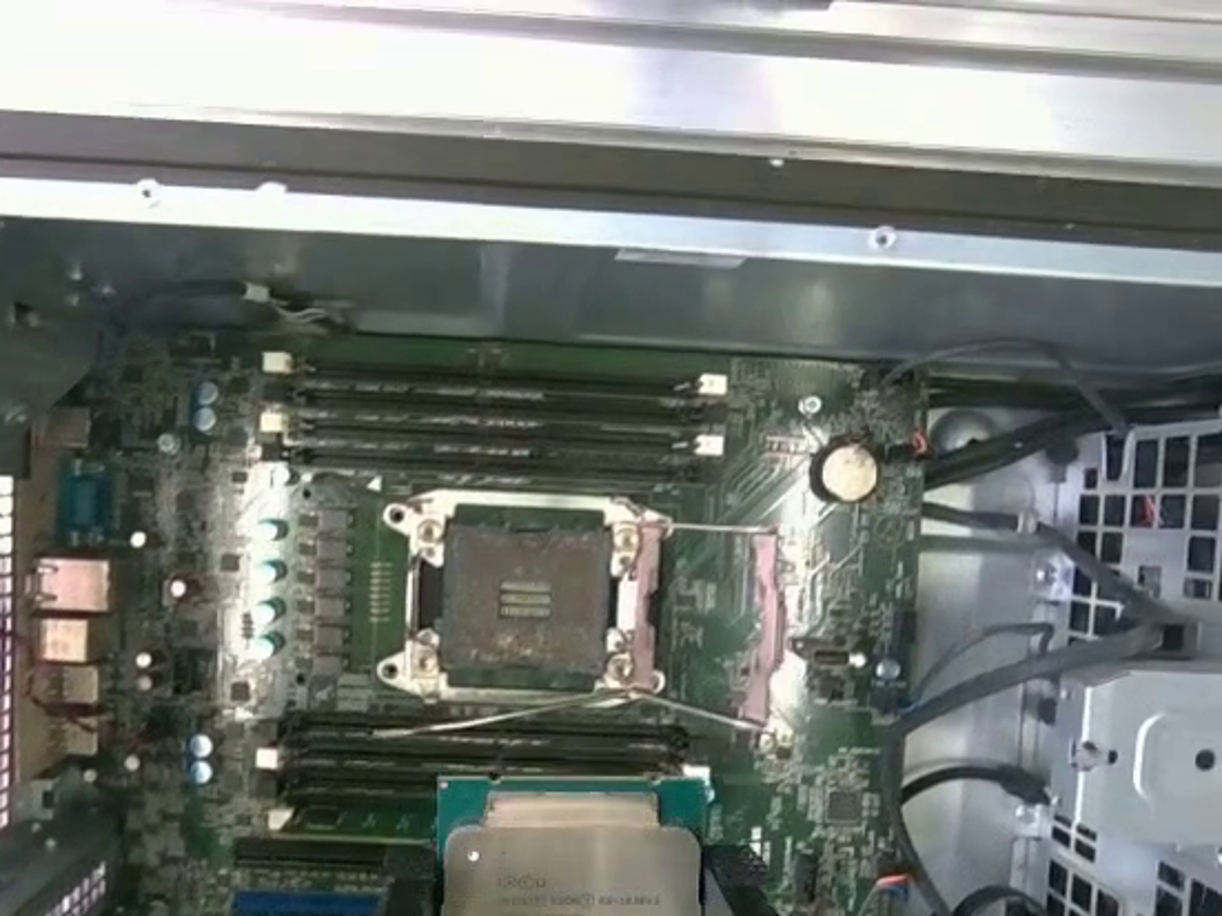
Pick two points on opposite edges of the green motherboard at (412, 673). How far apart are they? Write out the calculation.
Physical size ~ 29.3 cm
Endpoints: (106, 670), (906, 678)
Size in pixels = sqrt((906 - 106)**2 + (678 - 670)**2) = 800 px
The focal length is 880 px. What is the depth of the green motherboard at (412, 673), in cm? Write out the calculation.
Depth = focal length * physical size / size in pixels = 880 * 29.3 / 800 = 32.2 cm
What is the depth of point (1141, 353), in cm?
27.6
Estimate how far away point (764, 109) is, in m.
0.338
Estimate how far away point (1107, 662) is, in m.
0.252
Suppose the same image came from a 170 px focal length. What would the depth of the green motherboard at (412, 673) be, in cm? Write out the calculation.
Depth = focal length * physical size / size in pixels = 170 * 29.3 / 800 = 6.2 cm
